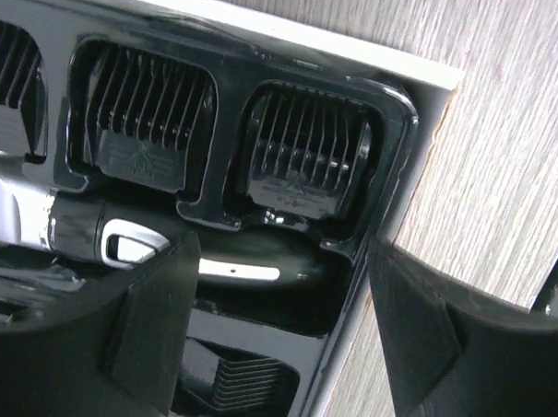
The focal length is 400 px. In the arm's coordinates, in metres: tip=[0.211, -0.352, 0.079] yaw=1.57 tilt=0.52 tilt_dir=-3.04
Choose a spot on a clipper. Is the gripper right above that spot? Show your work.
Clipper: at (83, 228)
Where the gripper would land: (284, 227)
Offset right in the picture ≈ -0.082 m
Offset up in the picture ≈ 0.001 m
Picture right, in the arm's axes = (cos(yaw), sin(yaw)) = (cos(1.57), sin(1.57)) = (0.001, 1.000)
Picture up, in the arm's axes = (-sin(yaw), cos(yaw)) = (-1.000, 0.001)
Move = offset right · picture right + offset up · picture up = -0.082 · (0.001, 1.000) + 0.001 · (-1.000, 0.001) = (-0.001, -0.082) m
Goal = tip + move = (0.211, -0.352) + (-0.001, -0.082) = (0.210, -0.434) m
Distance to move = √((-0.001)² + (-0.082)²) = 0.082 m
Lined up (within 0.02 m)? 0.082 ≥ 0.02, so no
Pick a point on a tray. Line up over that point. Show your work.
Tray: at (399, 159)
Where the gripper would land: (284, 227)
Offset right in the picture ≈ 0.043 m
Offset up in the picture ≈ 0.032 m
Picture right, in the arm's axes = (cos(yaw), sin(yaw)) = (cos(1.57), sin(1.57)) = (0.001, 1.000)
Picture up, in the arm's axes = (-sin(yaw), cos(yaw)) = (-1.000, 0.001)
Move = offset right · picture right + offset up · picture up = 0.043 · (0.001, 1.000) + 0.032 · (-1.000, 0.001) = (-0.032, 0.043) m
Goal = tip + move = (0.211, -0.352) + (-0.032, 0.043) = (0.179, -0.309) m
Distance to move = √((-0.032)² + 0.043²) = 0.054 m
Already lined up (within 0.02 m)? 0.054 ≥ 0.02, so no
